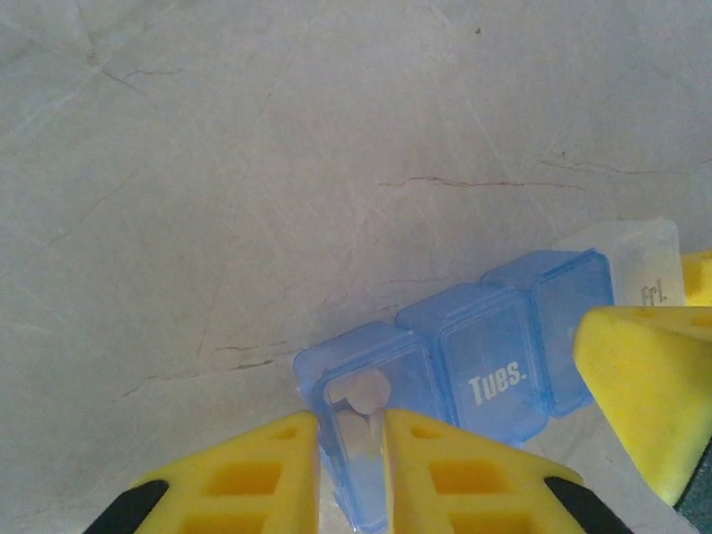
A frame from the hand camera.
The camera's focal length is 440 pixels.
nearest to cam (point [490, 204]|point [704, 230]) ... Point [490, 204].
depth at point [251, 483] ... 7cm.
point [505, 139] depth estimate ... 13cm.
